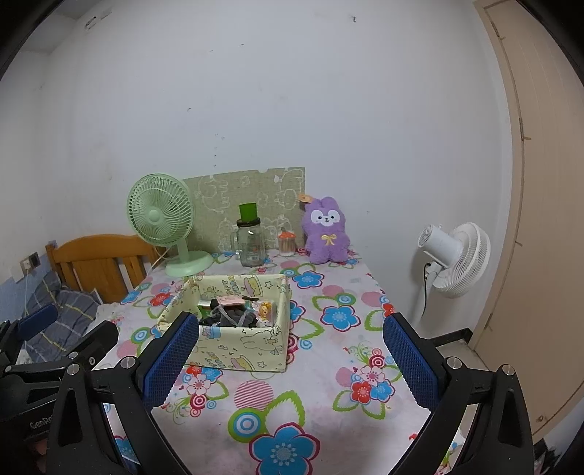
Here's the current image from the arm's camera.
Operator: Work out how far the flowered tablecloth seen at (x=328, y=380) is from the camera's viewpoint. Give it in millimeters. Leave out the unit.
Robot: 296
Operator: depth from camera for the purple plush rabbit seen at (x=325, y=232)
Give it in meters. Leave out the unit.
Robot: 0.666
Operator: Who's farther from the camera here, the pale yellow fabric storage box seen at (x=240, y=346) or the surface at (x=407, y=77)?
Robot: surface at (x=407, y=77)
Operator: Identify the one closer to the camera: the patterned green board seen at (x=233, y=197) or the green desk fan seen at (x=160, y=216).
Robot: green desk fan
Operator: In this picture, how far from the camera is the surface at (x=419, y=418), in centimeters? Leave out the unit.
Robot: 20.1
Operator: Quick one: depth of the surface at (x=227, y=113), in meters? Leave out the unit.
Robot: 0.633
